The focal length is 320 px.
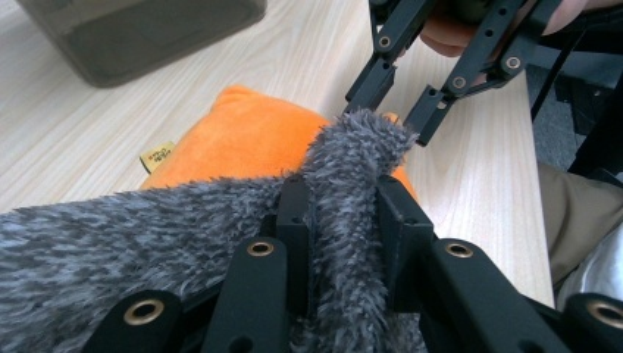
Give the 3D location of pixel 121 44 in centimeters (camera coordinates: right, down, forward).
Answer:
(-15.8, -11.0, 26.3)

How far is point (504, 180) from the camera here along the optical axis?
0.231 meters

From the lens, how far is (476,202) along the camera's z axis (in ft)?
0.725

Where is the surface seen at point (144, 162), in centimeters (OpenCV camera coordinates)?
(-12.1, -1.0, 23.0)

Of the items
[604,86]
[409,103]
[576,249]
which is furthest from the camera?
[604,86]

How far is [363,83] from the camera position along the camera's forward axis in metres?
0.146

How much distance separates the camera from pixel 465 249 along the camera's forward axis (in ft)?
0.228

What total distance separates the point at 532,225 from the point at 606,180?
336 mm

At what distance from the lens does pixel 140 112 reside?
26.4 cm

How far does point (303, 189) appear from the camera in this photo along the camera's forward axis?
9.4 centimetres

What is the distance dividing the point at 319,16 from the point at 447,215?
25.6 cm

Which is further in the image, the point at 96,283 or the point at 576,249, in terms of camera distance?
the point at 576,249

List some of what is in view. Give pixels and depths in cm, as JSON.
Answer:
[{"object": "grey fuzzy cloth", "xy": [147, 236], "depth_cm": 9.2}]

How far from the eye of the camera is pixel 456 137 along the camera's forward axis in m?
0.254

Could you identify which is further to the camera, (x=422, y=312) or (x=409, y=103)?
(x=409, y=103)

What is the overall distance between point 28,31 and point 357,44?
0.338 m

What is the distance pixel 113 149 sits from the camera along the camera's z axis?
0.793 ft
